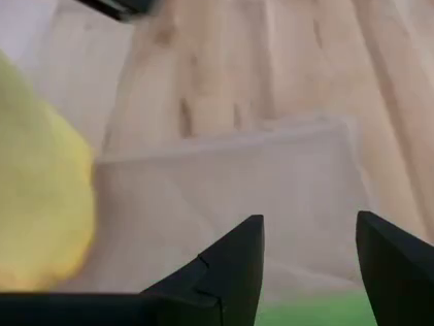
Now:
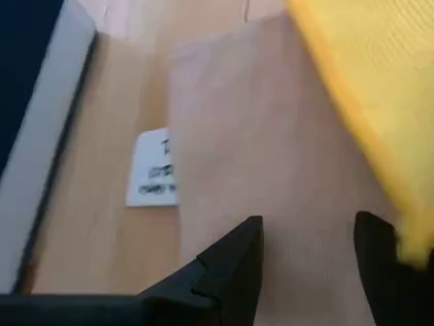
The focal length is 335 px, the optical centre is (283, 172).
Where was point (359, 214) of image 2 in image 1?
on the gripper
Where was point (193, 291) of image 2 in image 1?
on the gripper
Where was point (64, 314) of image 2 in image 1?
on the gripper
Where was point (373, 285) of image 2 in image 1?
on the gripper
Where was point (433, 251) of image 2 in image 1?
on the gripper
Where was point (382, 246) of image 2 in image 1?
on the gripper
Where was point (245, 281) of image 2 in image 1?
on the gripper
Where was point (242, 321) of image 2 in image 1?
on the gripper
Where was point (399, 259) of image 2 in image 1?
on the gripper
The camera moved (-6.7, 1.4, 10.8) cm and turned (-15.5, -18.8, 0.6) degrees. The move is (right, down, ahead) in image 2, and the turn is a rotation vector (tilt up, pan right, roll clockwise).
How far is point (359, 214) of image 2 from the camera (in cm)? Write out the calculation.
Match in image 1: it moves with the camera, so can't triangulate
Depth ≈ 10.6 cm
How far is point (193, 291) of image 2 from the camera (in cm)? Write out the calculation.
Match in image 1: it moves with the camera, so can't triangulate
Depth ≈ 5.8 cm
